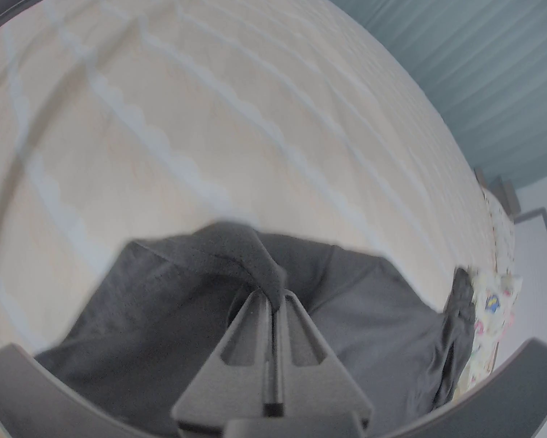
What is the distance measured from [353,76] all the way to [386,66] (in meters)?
0.386

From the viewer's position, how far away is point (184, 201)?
4.36 inches

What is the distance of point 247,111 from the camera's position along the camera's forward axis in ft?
0.474

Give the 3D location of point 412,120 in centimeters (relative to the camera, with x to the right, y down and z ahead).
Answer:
(34.5, -23.2, 35.9)

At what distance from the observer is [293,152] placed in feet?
0.511

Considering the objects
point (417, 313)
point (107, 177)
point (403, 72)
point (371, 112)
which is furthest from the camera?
point (403, 72)

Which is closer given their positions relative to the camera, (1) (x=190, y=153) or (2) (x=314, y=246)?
(1) (x=190, y=153)

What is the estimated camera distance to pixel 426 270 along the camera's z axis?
22.4cm

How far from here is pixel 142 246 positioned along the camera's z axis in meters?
0.095

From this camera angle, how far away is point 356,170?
191 mm

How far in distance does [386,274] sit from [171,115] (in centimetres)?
23.5

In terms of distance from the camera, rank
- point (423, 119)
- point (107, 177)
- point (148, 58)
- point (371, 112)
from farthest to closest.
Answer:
point (423, 119)
point (371, 112)
point (148, 58)
point (107, 177)

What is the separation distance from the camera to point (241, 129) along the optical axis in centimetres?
13.8

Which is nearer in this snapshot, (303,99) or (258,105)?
(258,105)

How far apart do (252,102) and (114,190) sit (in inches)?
5.17

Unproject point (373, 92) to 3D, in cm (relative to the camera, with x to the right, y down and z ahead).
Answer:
(19.1, -23.2, 28.1)

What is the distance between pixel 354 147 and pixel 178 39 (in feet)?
0.765

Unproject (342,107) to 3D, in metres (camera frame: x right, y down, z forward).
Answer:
(0.092, -0.145, 0.213)

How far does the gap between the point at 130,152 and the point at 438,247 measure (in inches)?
16.34

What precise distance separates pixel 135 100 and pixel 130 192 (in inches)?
2.98

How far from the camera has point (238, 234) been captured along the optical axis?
11.3cm

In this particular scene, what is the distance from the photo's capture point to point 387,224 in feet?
0.643
